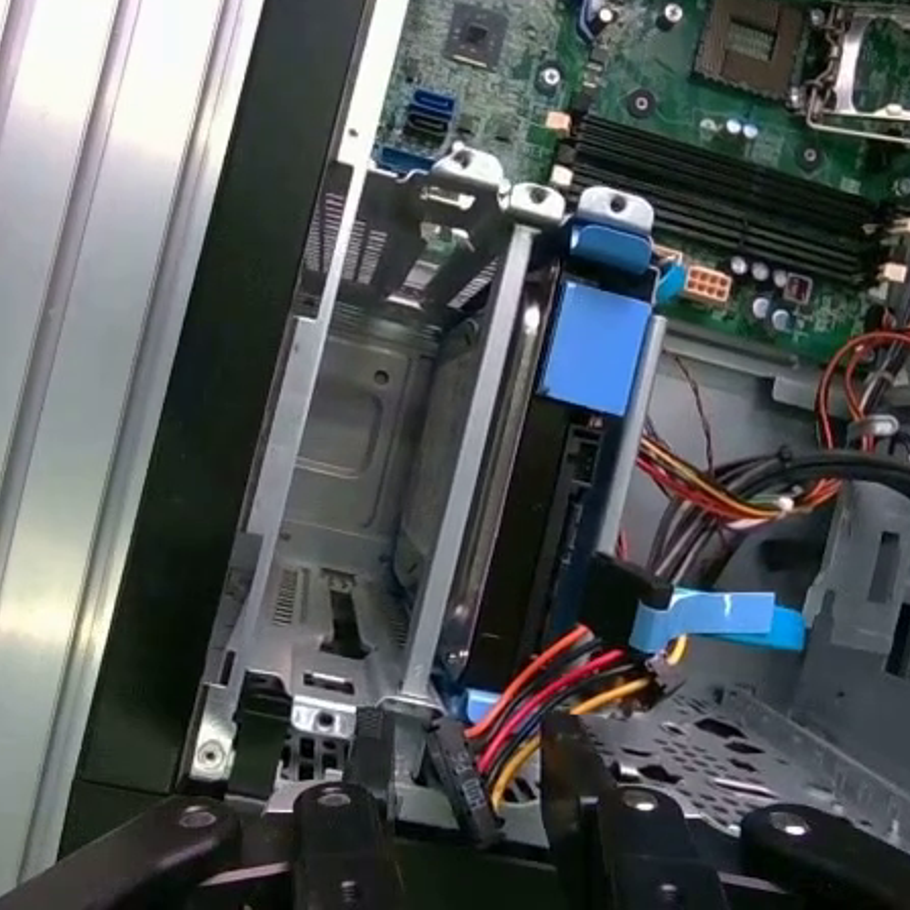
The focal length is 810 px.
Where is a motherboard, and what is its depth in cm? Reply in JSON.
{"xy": [644, 64], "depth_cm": 32.5}
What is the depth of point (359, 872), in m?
0.090
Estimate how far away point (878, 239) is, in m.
0.327
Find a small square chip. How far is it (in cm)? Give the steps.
Location: (748, 49)
Edges: (704, 28), (796, 54)
Apparent size = √((796 − 704)² + (54 − 28)²) = 96 px
True size ≈ 4.0 cm
Distance = focal length × true size ÷ apparent size = 810 × 4.0 ÷ 96 = 33.8 cm
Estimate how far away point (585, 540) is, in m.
0.185
